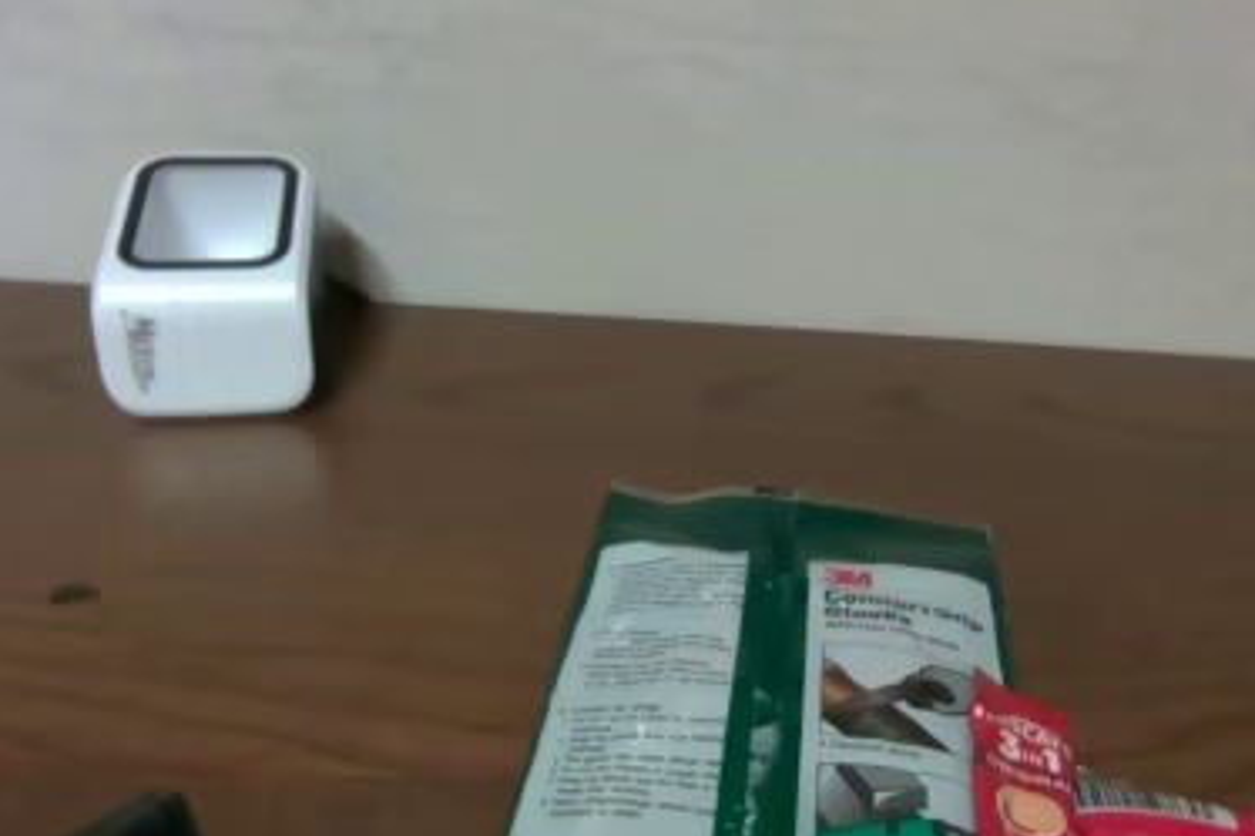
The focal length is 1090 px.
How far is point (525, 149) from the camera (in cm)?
56.3
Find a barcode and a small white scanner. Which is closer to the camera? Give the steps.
Barcode: at (1105, 797), depth ≈ 28.3 cm
Small white scanner: at (203, 293), depth ≈ 45.6 cm
Depths: 28.3 < 45.6
Closer to the camera: barcode
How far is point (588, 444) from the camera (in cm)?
49.4
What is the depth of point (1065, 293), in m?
0.61
